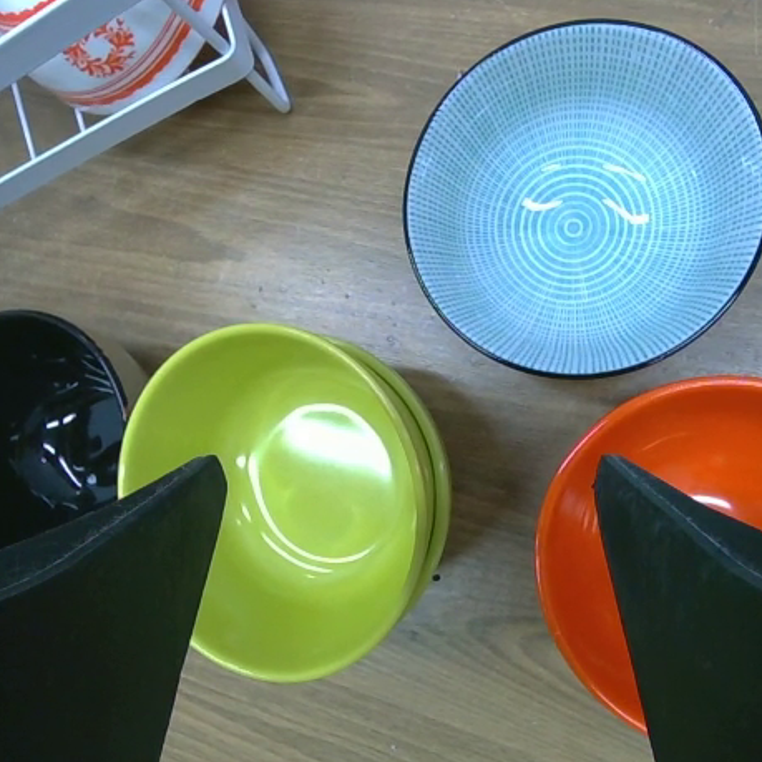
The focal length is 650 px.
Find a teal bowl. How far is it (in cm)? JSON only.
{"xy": [586, 191], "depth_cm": 24.3}
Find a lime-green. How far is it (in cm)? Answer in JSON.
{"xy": [288, 517], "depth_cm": 25.0}
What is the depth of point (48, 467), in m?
0.297
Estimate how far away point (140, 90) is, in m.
0.245
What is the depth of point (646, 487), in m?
0.118
